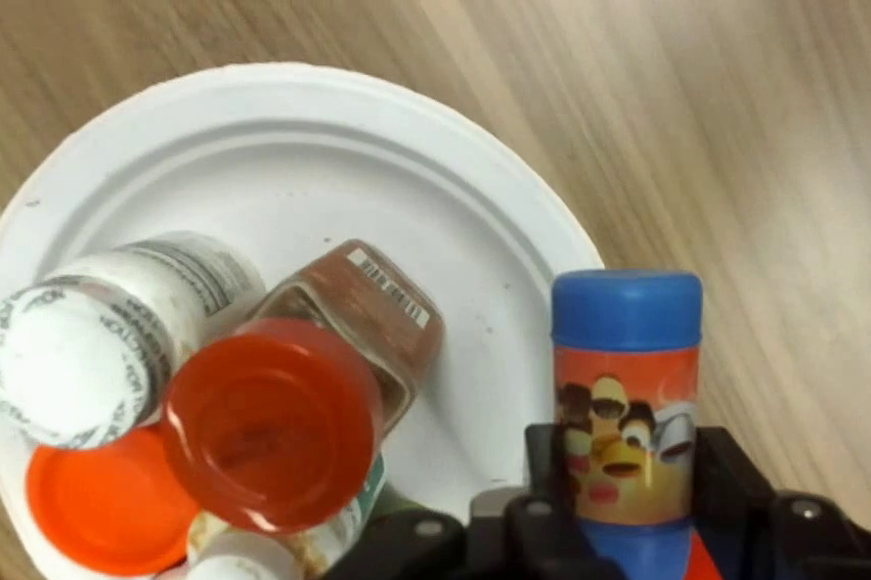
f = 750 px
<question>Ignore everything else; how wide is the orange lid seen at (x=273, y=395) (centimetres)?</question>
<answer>around 4.4 centimetres</answer>
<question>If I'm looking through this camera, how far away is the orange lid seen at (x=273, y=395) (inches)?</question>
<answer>around 5.9 inches</answer>
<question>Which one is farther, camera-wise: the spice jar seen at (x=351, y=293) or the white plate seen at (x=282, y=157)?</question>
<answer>the white plate</answer>
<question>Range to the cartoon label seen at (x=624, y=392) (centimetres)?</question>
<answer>around 16.2 centimetres</answer>
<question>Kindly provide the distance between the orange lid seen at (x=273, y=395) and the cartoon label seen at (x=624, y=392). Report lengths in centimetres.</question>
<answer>around 7.3 centimetres</answer>
